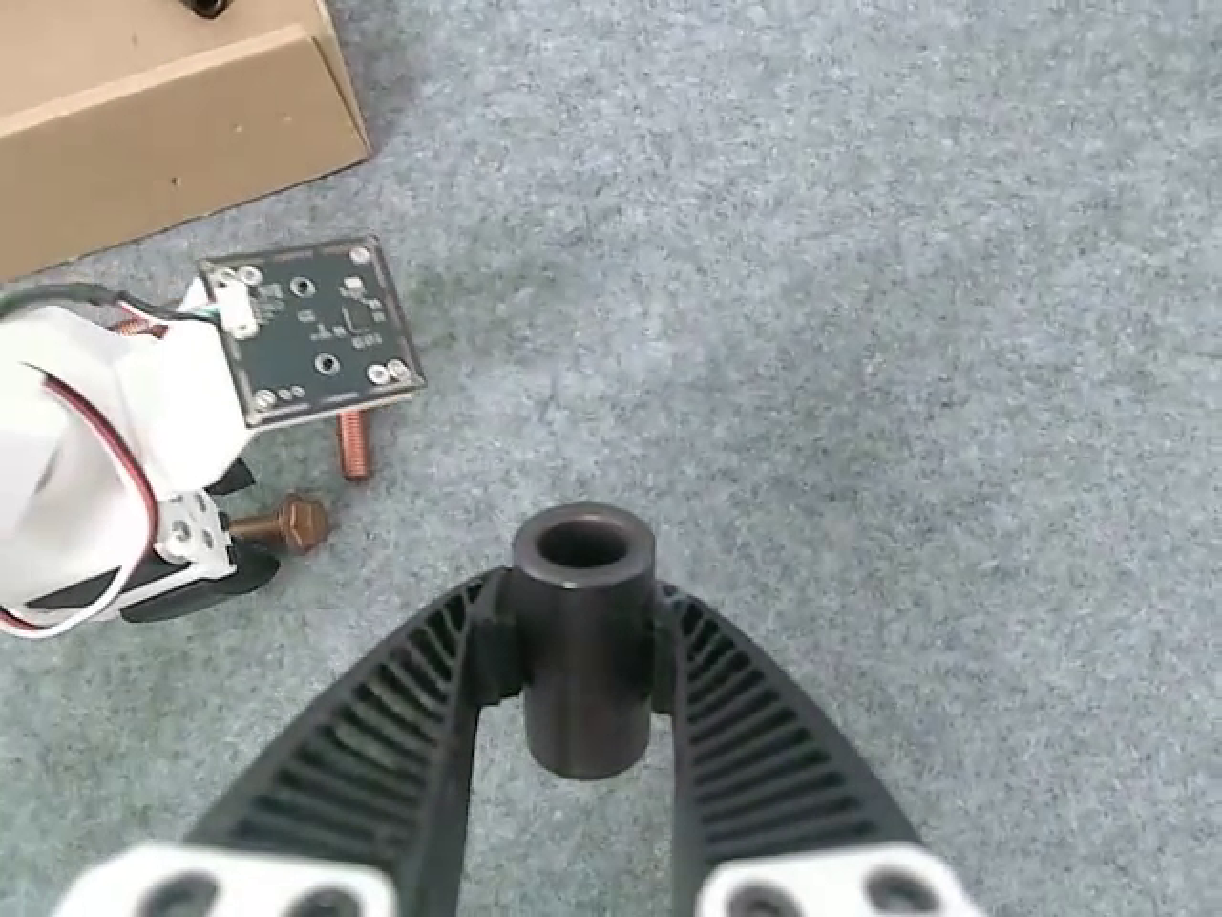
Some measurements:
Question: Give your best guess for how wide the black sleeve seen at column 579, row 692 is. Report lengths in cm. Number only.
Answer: 1.9

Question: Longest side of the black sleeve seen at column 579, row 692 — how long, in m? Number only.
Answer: 0.043

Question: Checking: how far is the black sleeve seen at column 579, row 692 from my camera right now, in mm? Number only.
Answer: 124

